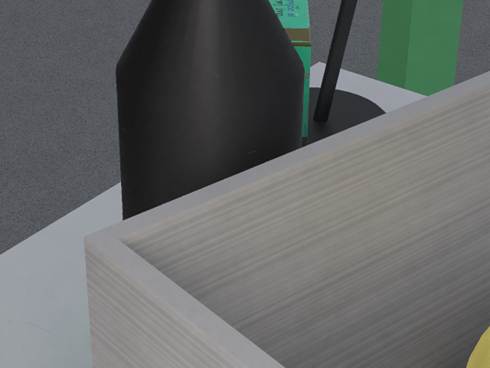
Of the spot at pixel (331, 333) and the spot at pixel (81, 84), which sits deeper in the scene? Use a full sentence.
Of the spot at pixel (331, 333) and the spot at pixel (81, 84), the one farther from the camera is the spot at pixel (81, 84).
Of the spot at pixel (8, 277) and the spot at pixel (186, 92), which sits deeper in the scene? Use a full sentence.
Of the spot at pixel (8, 277) and the spot at pixel (186, 92), the one farther from the camera is the spot at pixel (8, 277).
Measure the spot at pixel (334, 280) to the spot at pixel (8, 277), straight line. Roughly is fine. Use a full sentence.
As the crow flies, the spot at pixel (334, 280) to the spot at pixel (8, 277) is 324 millimeters.
